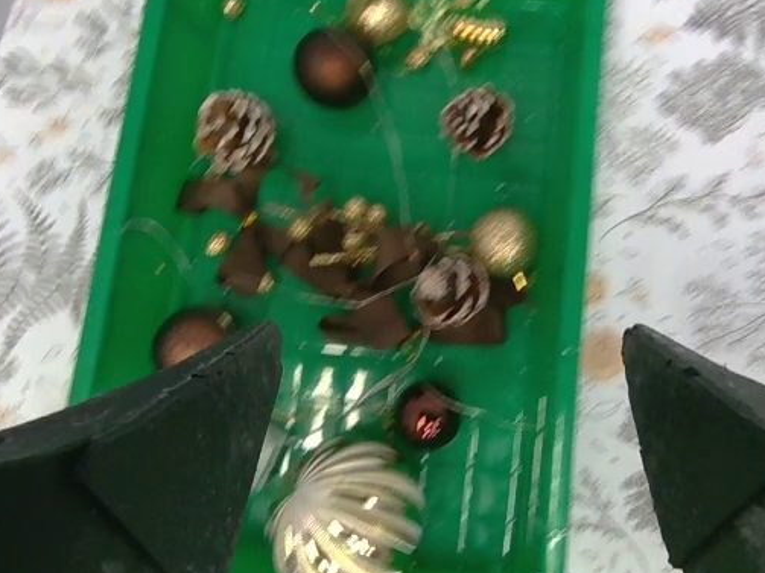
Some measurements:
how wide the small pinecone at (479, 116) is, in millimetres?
Roughly 36 mm.

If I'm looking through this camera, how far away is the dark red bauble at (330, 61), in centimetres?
Somewhere near 32.6 cm.

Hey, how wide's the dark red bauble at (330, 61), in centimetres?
Roughly 4.3 cm.

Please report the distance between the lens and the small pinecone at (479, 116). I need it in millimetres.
Somewhere near 324 mm.

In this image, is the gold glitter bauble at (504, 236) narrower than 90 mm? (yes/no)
yes

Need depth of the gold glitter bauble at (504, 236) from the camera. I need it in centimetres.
That's 31.5 cm.

